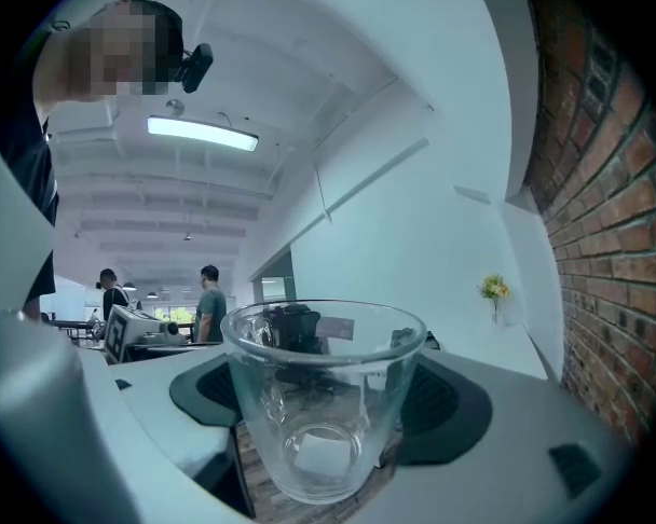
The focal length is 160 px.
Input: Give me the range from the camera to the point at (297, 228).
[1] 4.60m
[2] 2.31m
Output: [2] 2.31m
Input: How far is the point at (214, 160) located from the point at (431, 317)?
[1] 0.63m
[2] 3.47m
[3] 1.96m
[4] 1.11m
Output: [2] 3.47m
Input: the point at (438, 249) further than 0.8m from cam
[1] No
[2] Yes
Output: [2] Yes
